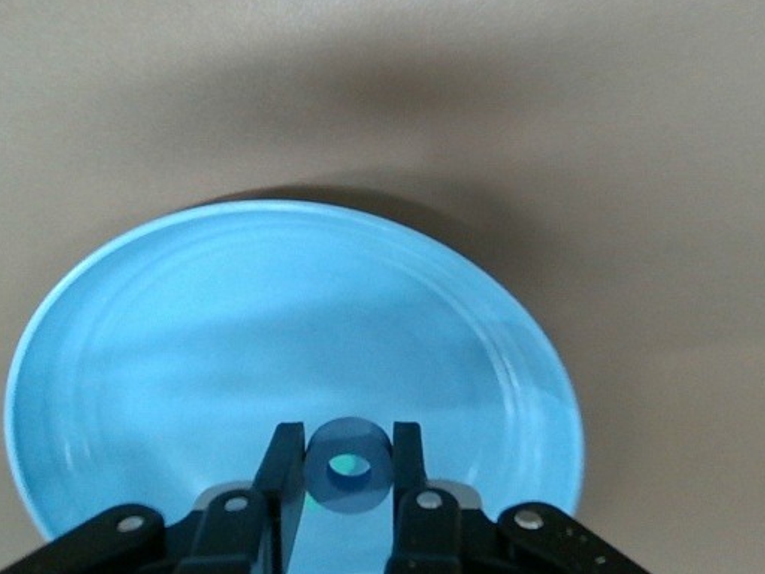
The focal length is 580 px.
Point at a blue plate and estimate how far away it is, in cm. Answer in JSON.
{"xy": [226, 320], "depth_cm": 19.9}
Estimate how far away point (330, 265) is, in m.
0.187
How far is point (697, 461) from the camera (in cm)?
22.0
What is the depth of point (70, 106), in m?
0.182
